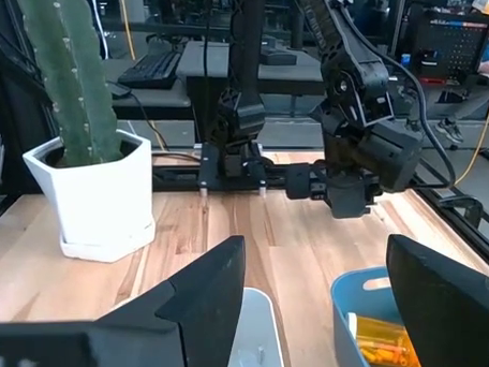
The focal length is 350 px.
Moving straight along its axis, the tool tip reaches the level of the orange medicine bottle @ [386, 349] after 175 mm.
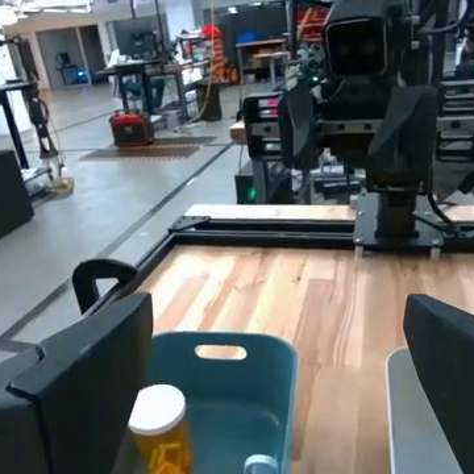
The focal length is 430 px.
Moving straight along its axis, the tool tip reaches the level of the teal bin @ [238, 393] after 229 mm.
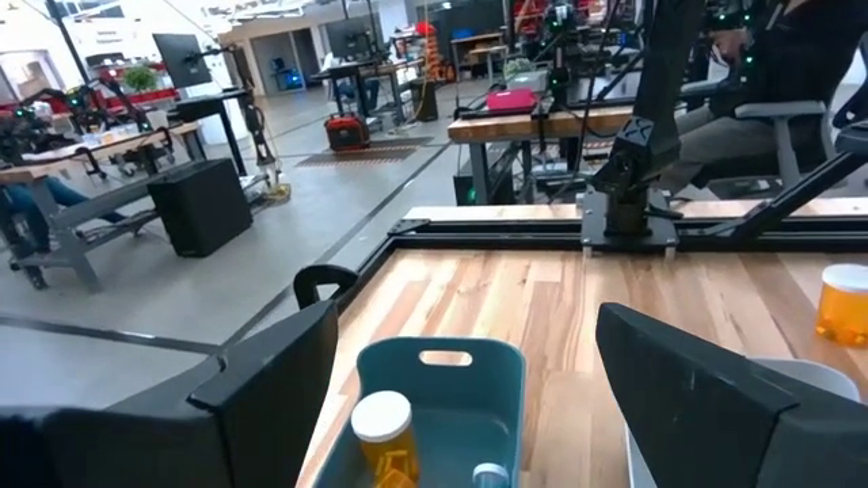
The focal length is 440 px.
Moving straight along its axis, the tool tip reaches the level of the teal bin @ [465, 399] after 231 mm.
